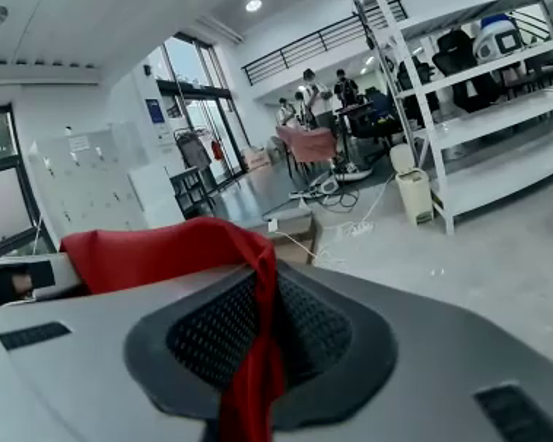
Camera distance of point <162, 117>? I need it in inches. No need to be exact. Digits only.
128
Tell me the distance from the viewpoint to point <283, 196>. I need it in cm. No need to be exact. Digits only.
273
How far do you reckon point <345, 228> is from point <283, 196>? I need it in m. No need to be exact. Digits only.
0.97
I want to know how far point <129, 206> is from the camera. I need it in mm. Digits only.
2177
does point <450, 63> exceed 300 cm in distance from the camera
no
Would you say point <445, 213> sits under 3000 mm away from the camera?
yes
